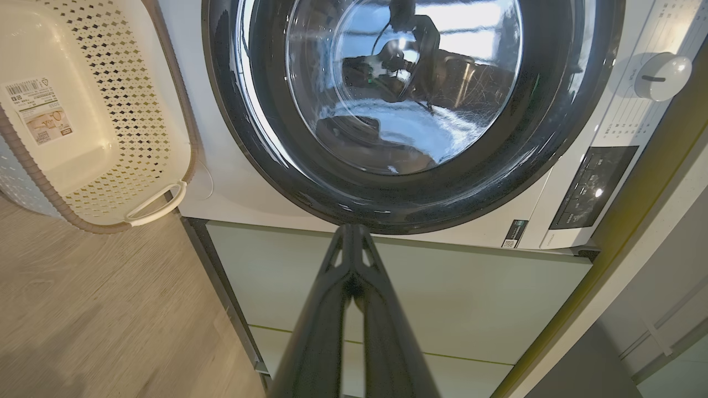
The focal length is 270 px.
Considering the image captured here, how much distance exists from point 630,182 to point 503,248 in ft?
0.697

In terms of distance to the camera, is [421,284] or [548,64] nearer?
[548,64]

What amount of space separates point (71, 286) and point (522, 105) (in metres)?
0.706

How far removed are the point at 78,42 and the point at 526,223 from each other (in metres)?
0.733

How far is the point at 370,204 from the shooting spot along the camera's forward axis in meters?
0.432

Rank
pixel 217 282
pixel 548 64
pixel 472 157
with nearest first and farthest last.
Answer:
pixel 548 64, pixel 472 157, pixel 217 282

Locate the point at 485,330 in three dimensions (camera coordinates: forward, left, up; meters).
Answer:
(0.619, -0.308, -0.324)

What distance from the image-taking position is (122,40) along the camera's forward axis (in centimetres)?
36.5

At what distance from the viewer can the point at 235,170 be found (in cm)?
48.2

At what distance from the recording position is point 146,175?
425mm

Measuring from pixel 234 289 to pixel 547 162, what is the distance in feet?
2.443

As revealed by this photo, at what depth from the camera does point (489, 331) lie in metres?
0.616

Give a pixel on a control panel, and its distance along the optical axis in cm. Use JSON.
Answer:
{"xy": [592, 188], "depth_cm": 39.6}

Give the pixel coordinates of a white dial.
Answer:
[660, 74]

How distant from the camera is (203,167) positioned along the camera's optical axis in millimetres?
492

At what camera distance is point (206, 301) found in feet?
2.434

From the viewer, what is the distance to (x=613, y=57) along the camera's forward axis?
0.893ft

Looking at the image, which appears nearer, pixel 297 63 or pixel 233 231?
pixel 297 63

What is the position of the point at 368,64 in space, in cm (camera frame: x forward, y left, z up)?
(36.7, -2.1, 17.5)

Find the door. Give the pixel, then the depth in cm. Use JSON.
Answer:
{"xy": [232, 110], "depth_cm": 37.2}
